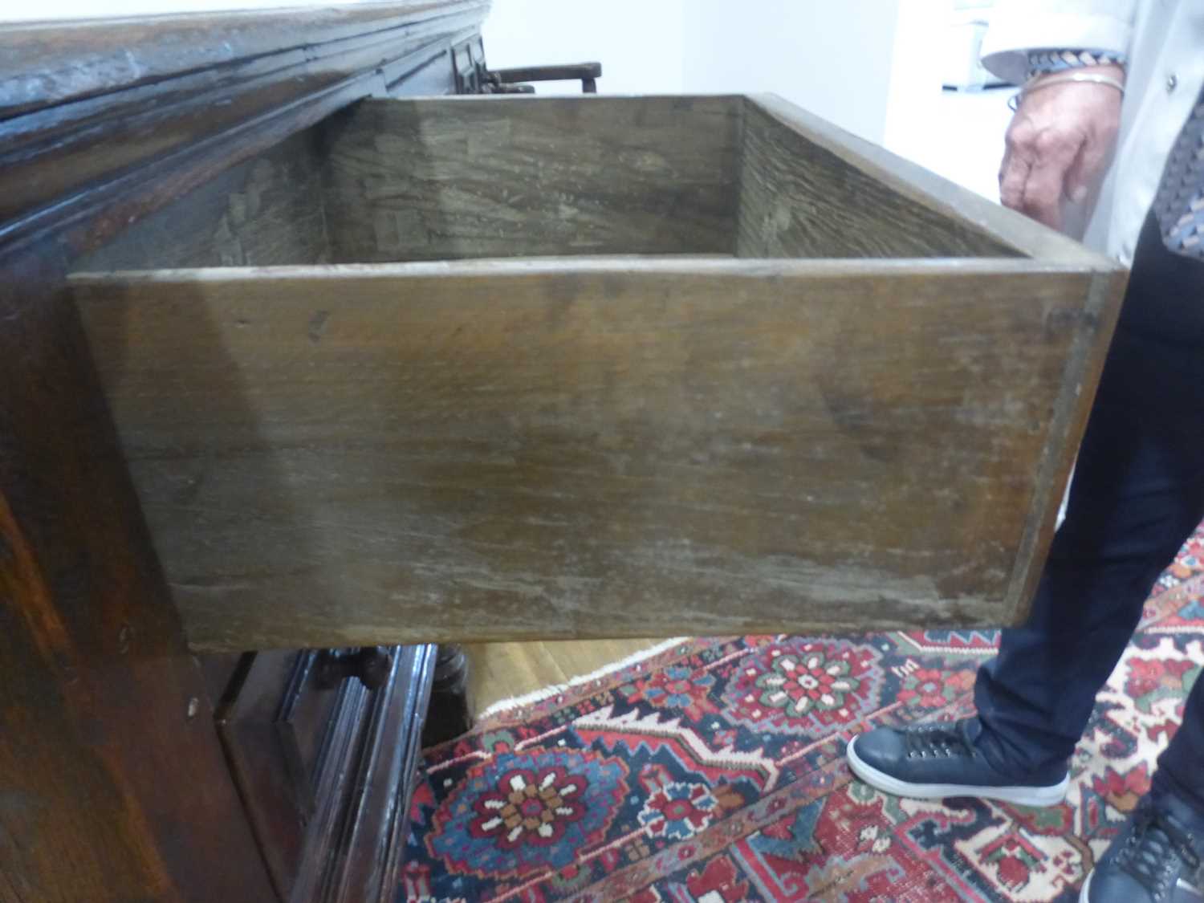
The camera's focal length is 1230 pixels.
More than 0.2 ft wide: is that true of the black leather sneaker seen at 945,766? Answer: Yes
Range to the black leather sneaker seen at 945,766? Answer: 5.0 ft
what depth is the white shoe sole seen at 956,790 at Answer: 5.0 ft
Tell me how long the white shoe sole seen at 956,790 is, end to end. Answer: 0.9 ft
